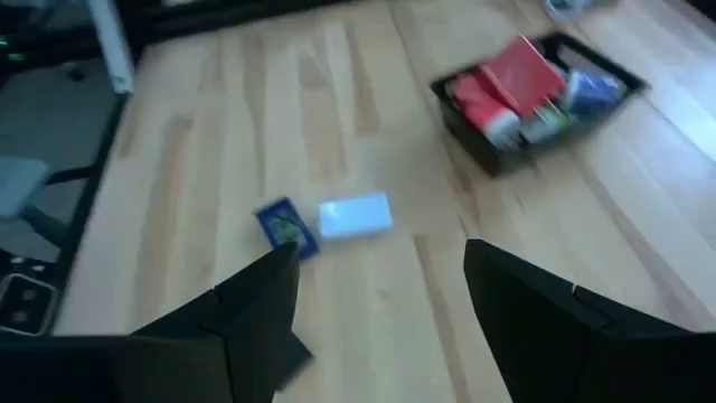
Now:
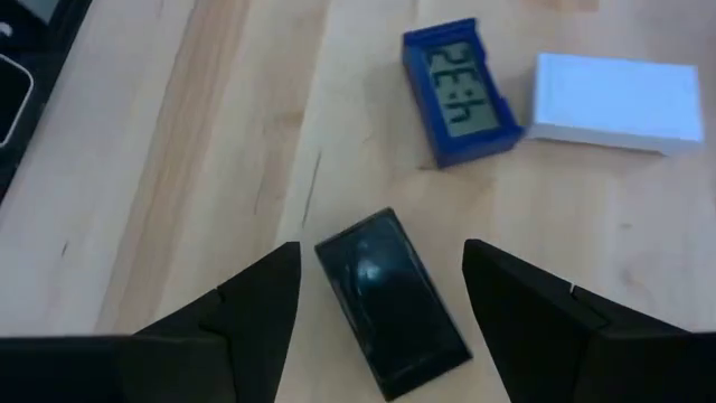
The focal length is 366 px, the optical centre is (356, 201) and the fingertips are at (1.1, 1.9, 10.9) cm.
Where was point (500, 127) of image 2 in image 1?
[308, 242]
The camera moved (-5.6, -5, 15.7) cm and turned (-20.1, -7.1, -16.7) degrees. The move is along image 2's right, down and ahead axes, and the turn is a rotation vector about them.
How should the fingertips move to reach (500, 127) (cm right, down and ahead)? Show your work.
In image 1: (308, 242)
Lens distortion: small
With the camera's turn undone = (308, 242) rotated by (20.1, 7.1, 16.7) degrees = (362, 104)
Shift in x = 362 − 500 = -138 px
Pixels from centre = 362 − 356 = 6 px
Depth = (focal length × move right − pixels from centre × move ahead) / shift = (366 × (-5.6) − 6 × 15.7) / (-138) = (-2049.6 − 94.2) / (-138) = -2143.8 / (-138) = 15.5 cm
Right of the camera = (x − centre x) × depth / focal length = (500 − 356) × 15.5 / 366 = 6.1 cm
Down from the camera = (y − centre y) × depth / focal length = (127 − 201) × 15.5 / 366 = -3.1 cm
From the fingertips = (right, down, depth) − fingertips = (6.1, -3.1, 15.5) − (1.1, 1.9, 10.9) = (5.0, -5.0, 4.6) cm
If I closed now, would that point be between the fingertips? no
